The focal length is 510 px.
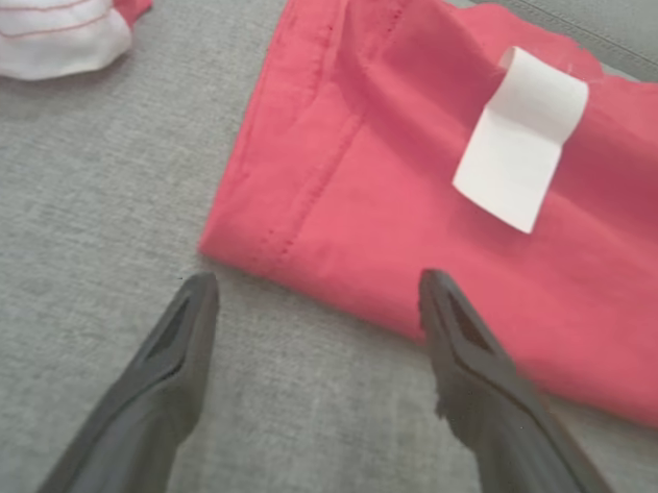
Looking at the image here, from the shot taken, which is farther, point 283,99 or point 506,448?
point 283,99

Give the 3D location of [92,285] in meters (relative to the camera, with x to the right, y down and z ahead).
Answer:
(-0.050, 0.008, 0.106)

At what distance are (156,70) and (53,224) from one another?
0.063 meters

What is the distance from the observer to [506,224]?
0.462 feet

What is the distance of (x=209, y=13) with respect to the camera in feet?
0.590

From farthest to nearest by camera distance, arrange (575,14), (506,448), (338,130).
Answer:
(575,14)
(338,130)
(506,448)

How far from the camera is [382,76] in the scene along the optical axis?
5.96 inches

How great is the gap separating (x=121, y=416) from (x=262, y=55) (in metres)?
0.137

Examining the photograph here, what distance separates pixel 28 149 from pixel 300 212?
68 millimetres

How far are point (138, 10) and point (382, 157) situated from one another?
0.312 ft

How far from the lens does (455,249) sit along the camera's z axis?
130 mm

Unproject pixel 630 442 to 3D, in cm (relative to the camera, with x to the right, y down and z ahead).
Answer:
(7.6, 5.0, 12.9)

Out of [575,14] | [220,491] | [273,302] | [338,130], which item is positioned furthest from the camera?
[575,14]

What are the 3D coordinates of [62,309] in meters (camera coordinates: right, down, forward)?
(-0.054, 0.013, 0.101)

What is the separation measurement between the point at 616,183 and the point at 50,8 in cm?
16.6

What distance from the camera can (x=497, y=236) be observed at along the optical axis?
0.138 m

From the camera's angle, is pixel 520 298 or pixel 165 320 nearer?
pixel 165 320

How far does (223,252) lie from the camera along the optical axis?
115 mm

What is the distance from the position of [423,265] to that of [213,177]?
2.31 inches

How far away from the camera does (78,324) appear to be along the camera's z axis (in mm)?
101

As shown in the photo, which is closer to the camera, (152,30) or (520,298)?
(520,298)

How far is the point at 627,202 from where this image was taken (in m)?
0.158

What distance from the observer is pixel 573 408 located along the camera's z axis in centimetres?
12.9
